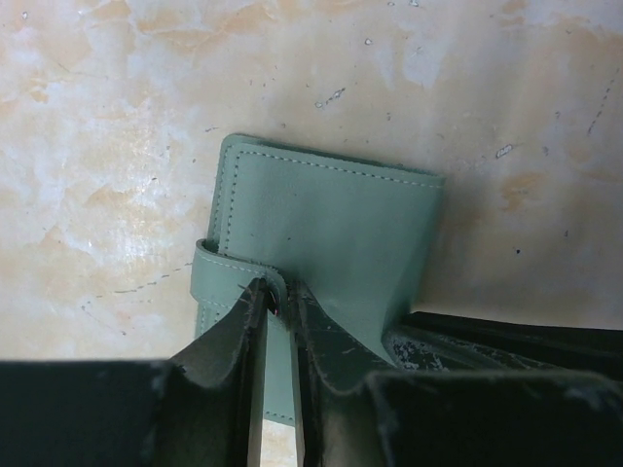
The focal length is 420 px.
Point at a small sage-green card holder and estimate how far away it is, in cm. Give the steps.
Position in the image: (323, 218)
Edge pixels: (208, 232), (419, 275)
Apparent size = √((419 - 208)² + (275 - 232)²) = 215 px
Actual size ≈ 7.9 cm
Distance = focal length · actual size / apparent size = 420 · 7.9 / 215 = 15.4 cm
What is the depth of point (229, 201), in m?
0.149
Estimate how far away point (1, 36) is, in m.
0.163
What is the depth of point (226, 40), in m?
0.150
